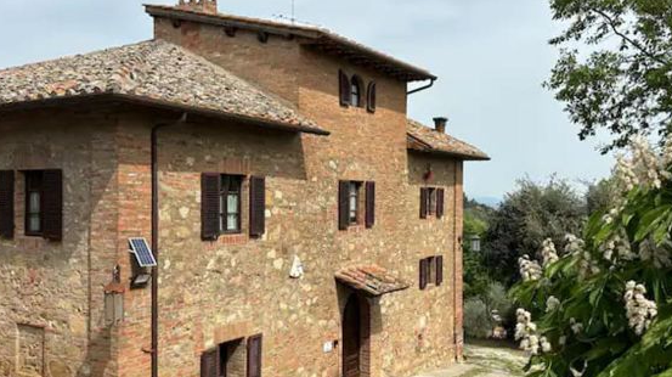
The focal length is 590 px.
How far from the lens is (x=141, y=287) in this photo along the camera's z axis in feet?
27.0

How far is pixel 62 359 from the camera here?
27.7 ft

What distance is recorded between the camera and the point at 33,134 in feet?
28.7

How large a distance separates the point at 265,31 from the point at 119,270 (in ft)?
18.4

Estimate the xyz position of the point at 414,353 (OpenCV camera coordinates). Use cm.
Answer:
(210, 437, 1561)

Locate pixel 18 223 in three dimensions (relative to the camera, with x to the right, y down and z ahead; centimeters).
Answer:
(-467, 51, 892)

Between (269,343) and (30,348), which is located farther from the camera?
(269,343)

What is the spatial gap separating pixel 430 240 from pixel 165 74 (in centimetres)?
957

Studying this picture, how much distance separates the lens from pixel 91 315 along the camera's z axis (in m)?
8.13

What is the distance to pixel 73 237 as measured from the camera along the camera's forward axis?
830cm

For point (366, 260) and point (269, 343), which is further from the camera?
point (366, 260)

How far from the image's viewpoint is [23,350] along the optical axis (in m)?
8.86

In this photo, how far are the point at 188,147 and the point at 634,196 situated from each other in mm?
6918

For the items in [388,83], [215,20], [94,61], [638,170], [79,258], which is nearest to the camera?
[638,170]

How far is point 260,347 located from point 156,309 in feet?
8.13

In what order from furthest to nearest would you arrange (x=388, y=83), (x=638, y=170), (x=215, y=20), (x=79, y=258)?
(x=388, y=83), (x=215, y=20), (x=79, y=258), (x=638, y=170)

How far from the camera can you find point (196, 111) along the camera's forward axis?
838 cm

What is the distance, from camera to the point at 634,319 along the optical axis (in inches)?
109

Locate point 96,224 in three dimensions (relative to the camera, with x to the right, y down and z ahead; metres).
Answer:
(-3.21, 0.48, 8.07)

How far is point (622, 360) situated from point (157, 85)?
7.39 meters

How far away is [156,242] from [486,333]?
640 inches

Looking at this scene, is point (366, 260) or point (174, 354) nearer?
point (174, 354)

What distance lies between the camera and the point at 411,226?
51.2 feet
